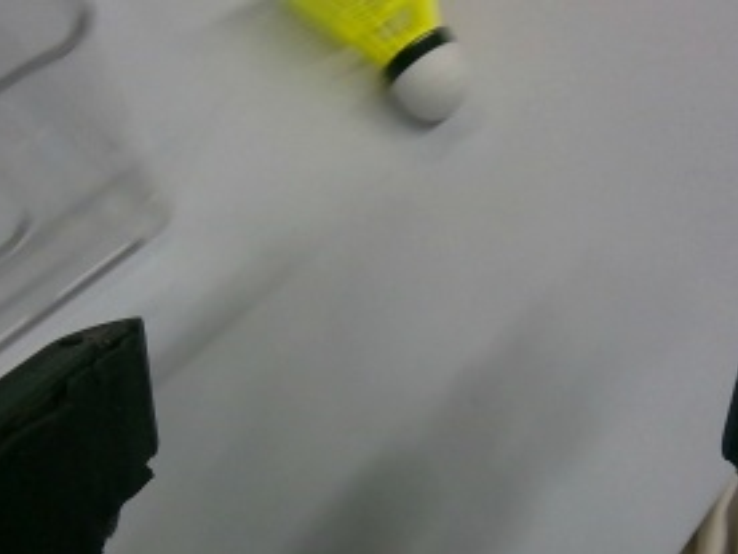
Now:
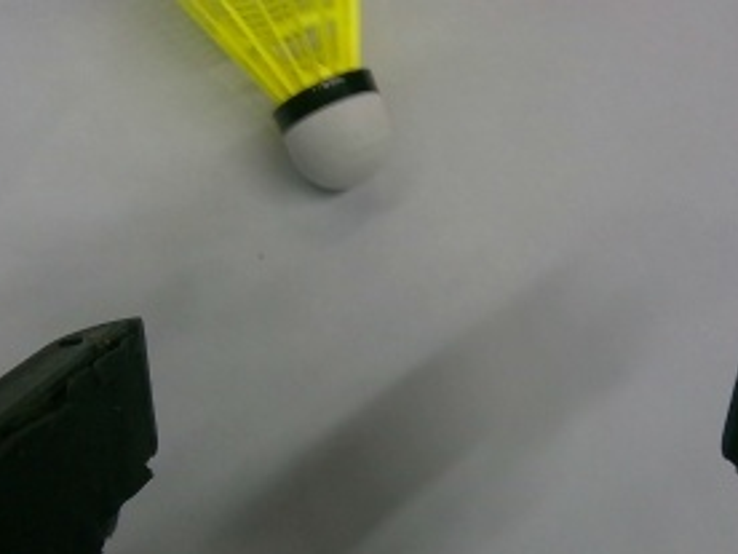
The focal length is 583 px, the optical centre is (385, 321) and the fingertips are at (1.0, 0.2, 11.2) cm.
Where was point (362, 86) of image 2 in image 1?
[442, 40]
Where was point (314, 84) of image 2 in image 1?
[407, 45]
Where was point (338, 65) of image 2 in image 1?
[422, 29]
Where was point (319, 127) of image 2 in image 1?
[416, 71]
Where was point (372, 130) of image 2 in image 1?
[454, 69]
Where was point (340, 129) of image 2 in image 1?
[432, 71]
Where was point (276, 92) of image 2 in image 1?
[383, 59]
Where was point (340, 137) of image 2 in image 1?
[433, 76]
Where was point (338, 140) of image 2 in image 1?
[432, 78]
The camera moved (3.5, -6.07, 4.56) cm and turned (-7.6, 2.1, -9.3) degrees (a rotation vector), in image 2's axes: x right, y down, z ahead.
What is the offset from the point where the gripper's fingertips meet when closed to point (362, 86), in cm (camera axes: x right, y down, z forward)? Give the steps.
Same point in image 1: (442, 40)
Lens distortion: small
Corrected for the turn = (442, 40) rotated by (7.6, -2.1, 9.3) degrees = (478, -48)
Disparity in y = -48 - 86 = -134 px
Pixels from centre = -48 - 321 = -369 px
Depth = (focal length × move down - pixels from centre × move ahead) / disparity = (583 × (-6.07) - (-369) × 4.56) / (-134) = (-3538.81 - (-1682.64)) / (-134) = -1856.17 / (-134) = 13.9 cm
Right of the camera = (x - centre x) × depth / focal length = (362 - 385) × 13.9 / 583 = -0.5 cm
Down from the camera = (y - centre y) × depth / focal length = (86 - 321) × 13.9 / 583 = -5.6 cm
Offset = (right, down, depth) - fingertips = (-0.5, -5.6, 13.9) - (1.0, 0.2, 11.2) = (-1.5, -5.8, 2.7) cm
Between the fingers? no
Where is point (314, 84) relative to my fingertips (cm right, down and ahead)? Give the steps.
Same point in image 1: (407, 45)
Lens distortion: small
Corrected for the turn = (407, 45) rotated by (7.6, -2.1, 9.3) degrees = (441, -49)
Disparity in y = -49 - 84 = -133 px
Pixels from centre = -49 - 321 = -370 px
Depth = (focal length × move down - pixels from centre × move ahead) / disparity = (583 × (-6.07) - (-370) × 4.56) / (-133) = (-3538.81 - (-1687.2)) / (-133) = -1851.61 / (-133) = 13.9 cm
Right of the camera = (x - centre x) × depth / focal length = (314 - 385) × 13.9 / 583 = -1.7 cm
Down from the camera = (y - centre y) × depth / focal length = (84 - 321) × 13.9 / 583 = -5.7 cm
Offset = (right, down, depth) - fingertips = (-1.7, -5.7, 13.9) - (1.0, 0.2, 11.2) = (-2.7, -5.9, 2.7) cm
Between the fingers? no
